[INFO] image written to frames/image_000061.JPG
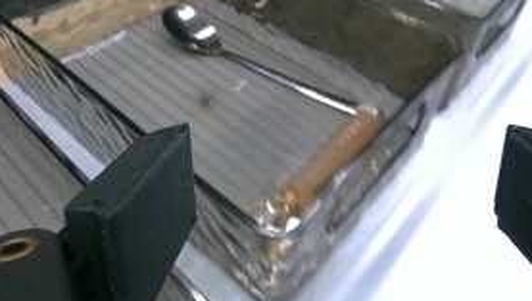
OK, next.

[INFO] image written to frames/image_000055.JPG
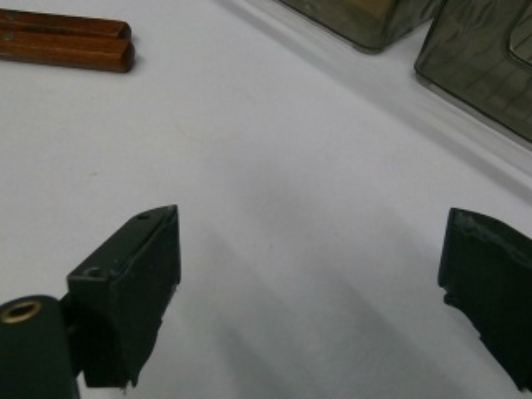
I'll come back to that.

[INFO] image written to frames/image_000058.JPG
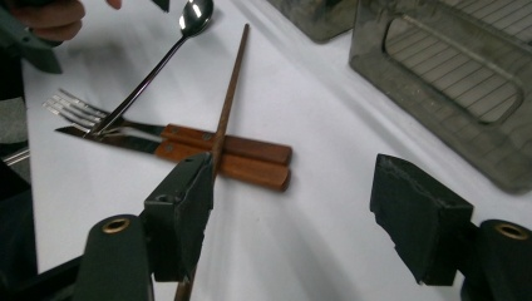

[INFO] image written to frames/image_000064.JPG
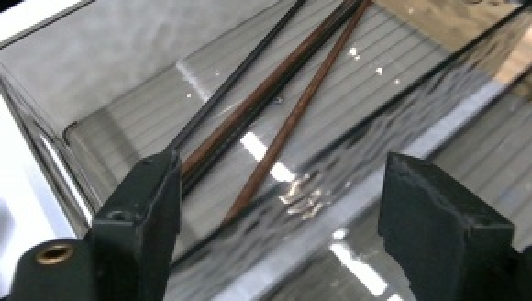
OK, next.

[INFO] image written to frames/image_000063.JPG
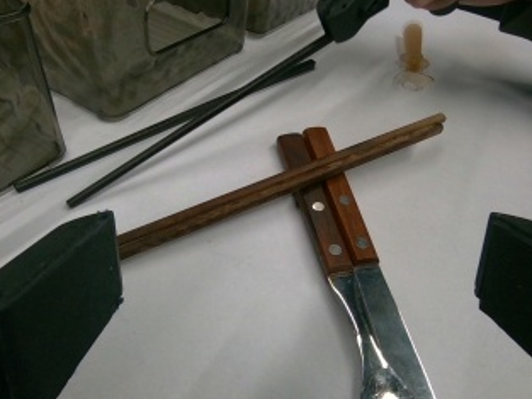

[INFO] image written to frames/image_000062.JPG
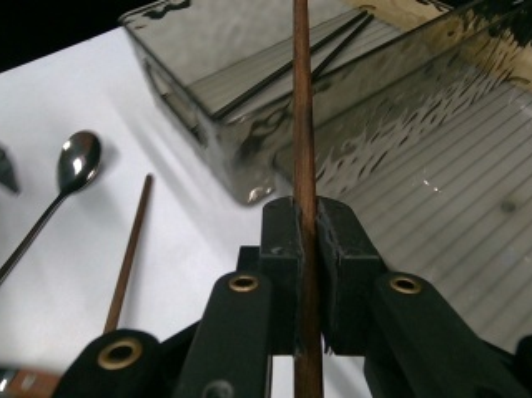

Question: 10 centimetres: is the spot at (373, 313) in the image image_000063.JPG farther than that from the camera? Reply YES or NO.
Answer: YES.

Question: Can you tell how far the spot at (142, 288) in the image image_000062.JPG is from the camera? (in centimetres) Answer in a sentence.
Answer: The estimated depth of the spot at (142, 288) in the image image_000062.JPG from the camera is 22 centimetres.

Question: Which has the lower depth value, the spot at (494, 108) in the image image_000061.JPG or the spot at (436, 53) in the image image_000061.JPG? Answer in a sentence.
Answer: Of the spot at (494, 108) in the image image_000061.JPG and the spot at (436, 53) in the image image_000061.JPG, the camera is closer to the spot at (436, 53) in the image image_000061.JPG.

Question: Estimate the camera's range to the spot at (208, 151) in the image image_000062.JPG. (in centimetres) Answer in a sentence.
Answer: In camera coordinates, the spot at (208, 151) in the image image_000062.JPG has a depth of 23 centimetres.

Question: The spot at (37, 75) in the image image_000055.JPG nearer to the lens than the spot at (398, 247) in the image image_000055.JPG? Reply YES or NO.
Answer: NO.

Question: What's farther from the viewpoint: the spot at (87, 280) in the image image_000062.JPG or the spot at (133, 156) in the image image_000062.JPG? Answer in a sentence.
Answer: Given the spot at (87, 280) in the image image_000062.JPG and the spot at (133, 156) in the image image_000062.JPG, the farther one from the lens is the spot at (133, 156) in the image image_000062.JPG.

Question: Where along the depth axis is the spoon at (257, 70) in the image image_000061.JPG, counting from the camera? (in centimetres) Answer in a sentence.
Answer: The spoon at (257, 70) in the image image_000061.JPG sits 31 centimetres from the camera.

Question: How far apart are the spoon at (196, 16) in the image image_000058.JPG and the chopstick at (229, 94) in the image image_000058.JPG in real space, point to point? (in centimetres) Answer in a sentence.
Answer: The chopstick at (229, 94) in the image image_000058.JPG lies at a distance from the spoon at (196, 16) in the image image_000058.JPG of about 11 centimetres.

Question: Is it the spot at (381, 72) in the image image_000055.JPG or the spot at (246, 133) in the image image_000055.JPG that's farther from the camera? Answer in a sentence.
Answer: Between the spot at (246, 133) in the image image_000055.JPG and the spot at (381, 72) in the image image_000055.JPG, the one that lies farther from the camera is the spot at (381, 72) in the image image_000055.JPG.

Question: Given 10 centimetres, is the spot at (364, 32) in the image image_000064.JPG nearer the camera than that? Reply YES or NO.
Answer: NO.

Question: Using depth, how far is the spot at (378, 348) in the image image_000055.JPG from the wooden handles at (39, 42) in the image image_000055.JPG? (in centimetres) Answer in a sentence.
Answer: The vector from the spot at (378, 348) in the image image_000055.JPG to the wooden handles at (39, 42) in the image image_000055.JPG has a length of 21 centimetres.

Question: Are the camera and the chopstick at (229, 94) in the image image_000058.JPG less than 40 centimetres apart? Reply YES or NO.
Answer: YES.

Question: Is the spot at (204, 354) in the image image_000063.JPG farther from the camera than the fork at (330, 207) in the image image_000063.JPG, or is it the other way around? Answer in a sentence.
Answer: Given the spot at (204, 354) in the image image_000063.JPG and the fork at (330, 207) in the image image_000063.JPG, the farther one from the lens is the fork at (330, 207) in the image image_000063.JPG.

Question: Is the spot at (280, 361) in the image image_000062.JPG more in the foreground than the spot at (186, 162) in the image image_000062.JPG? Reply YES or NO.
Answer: YES.

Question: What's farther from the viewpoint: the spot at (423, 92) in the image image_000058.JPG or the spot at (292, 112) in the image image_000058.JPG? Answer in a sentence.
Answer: Ranking the spot at (423, 92) in the image image_000058.JPG and the spot at (292, 112) in the image image_000058.JPG by depth, the farther comes out as the spot at (292, 112) in the image image_000058.JPG.

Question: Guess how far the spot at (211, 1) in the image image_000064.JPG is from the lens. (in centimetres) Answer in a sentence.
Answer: The depth at the spot at (211, 1) in the image image_000064.JPG is 27 centimetres.

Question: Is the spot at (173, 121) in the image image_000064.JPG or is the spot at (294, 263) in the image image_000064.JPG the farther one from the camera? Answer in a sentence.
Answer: Comparing how far the spot at (173, 121) in the image image_000064.JPG and the spot at (294, 263) in the image image_000064.JPG are from the camera, the farther is the spot at (173, 121) in the image image_000064.JPG.

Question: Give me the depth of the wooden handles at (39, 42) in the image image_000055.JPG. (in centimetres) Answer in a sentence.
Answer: Measured from the camera, the wooden handles at (39, 42) in the image image_000055.JPG is 18 centimetres away.

